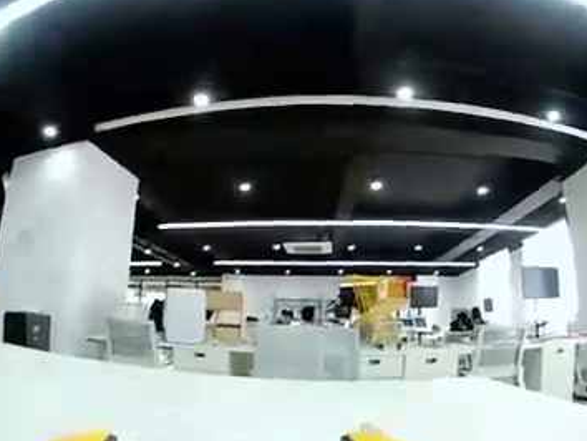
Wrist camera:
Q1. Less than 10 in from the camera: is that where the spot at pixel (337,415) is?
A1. No

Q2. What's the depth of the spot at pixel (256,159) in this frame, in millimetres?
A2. Approximately 4147 mm

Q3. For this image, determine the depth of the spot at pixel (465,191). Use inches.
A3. Approximately 184.5 in

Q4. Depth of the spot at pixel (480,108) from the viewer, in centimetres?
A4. Approximately 271.4 cm

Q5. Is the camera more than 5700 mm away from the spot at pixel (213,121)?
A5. No

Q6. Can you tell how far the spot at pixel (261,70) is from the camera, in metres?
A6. Approximately 2.825 m

